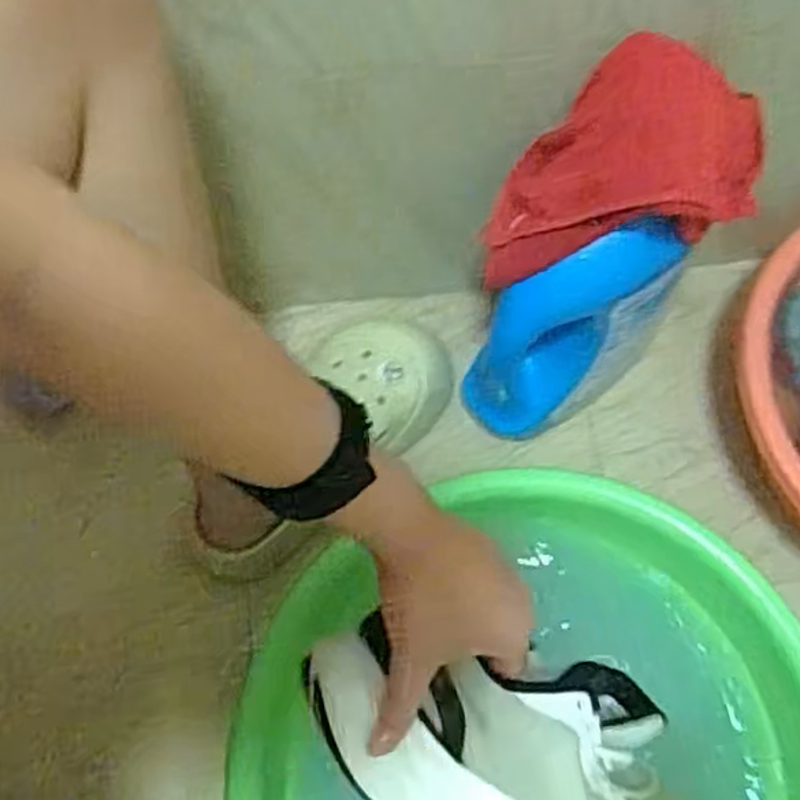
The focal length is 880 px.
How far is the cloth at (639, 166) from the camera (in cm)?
55.6
